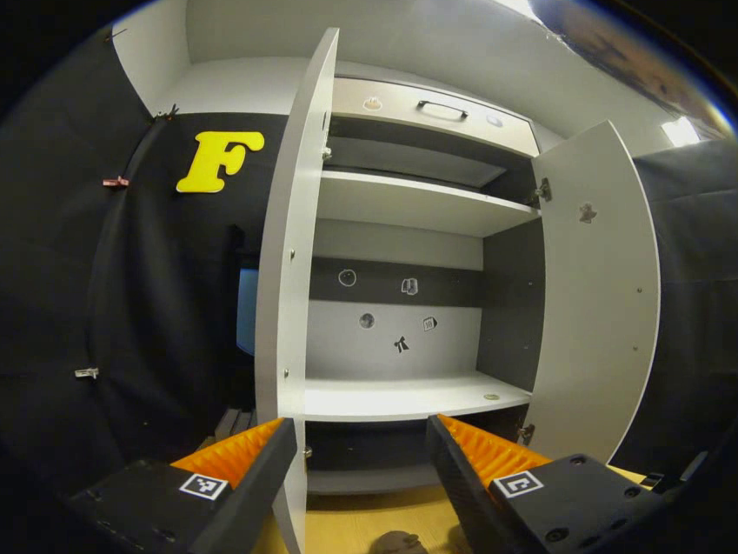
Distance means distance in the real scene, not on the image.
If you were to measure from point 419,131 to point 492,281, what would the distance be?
473 mm

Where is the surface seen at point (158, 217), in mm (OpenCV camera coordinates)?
(-735, -248, 754)

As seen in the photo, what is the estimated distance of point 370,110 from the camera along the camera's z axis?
475mm

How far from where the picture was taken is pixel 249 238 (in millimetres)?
866

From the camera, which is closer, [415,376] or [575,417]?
[575,417]

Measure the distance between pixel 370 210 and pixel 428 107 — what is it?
1.005ft

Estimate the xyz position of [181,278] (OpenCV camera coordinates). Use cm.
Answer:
(-62.2, -0.1, 77.3)

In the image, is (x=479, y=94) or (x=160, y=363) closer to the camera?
(x=160, y=363)

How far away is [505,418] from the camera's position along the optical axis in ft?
1.68

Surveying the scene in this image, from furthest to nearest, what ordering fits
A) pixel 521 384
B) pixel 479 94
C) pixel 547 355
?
pixel 479 94 > pixel 521 384 > pixel 547 355

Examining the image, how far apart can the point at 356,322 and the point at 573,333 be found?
499mm

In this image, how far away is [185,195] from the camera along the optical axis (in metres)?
0.80

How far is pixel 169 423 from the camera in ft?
2.22

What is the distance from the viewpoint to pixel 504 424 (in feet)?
1.66

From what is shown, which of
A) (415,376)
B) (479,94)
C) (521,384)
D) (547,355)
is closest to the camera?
(547,355)

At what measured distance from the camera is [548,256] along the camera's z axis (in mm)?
478

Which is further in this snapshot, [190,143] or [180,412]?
[190,143]

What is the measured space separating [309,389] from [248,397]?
0.47 meters

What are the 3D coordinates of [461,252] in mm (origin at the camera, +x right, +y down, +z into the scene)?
(266, -81, 770)

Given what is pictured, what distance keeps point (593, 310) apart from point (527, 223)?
11.87 inches

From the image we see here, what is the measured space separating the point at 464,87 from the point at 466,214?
2.02 metres

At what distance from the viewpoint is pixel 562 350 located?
40.0 centimetres

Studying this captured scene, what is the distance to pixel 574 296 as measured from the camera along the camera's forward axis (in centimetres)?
39.4
